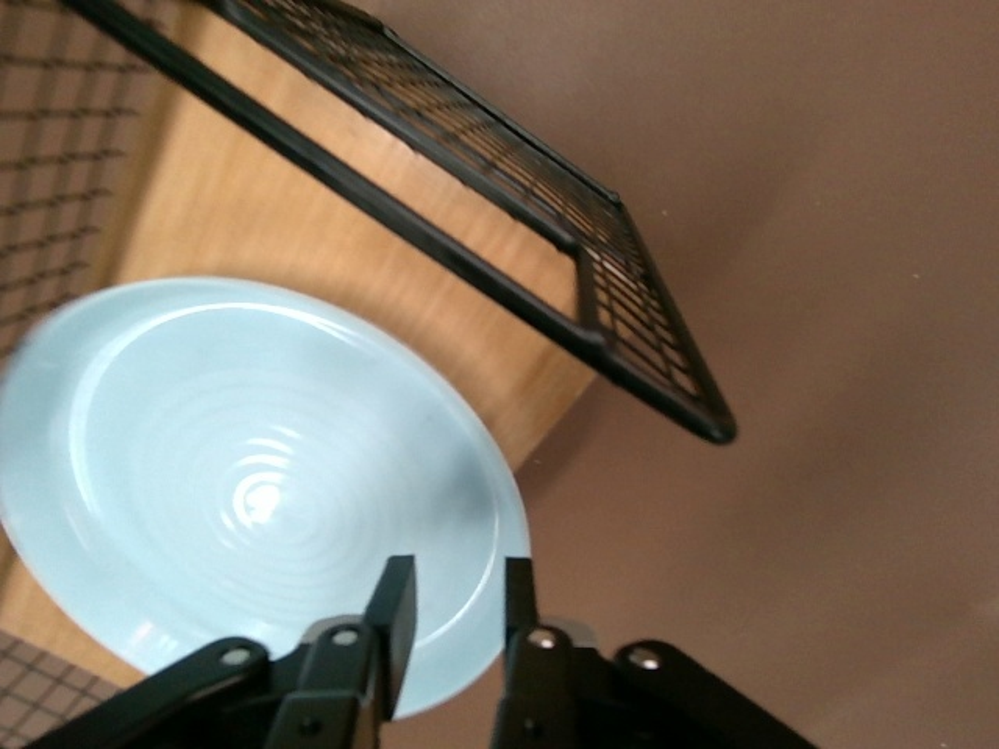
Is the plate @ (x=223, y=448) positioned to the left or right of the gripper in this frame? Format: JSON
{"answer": "left"}
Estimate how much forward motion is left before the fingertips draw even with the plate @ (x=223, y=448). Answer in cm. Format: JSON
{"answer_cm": 4.5}
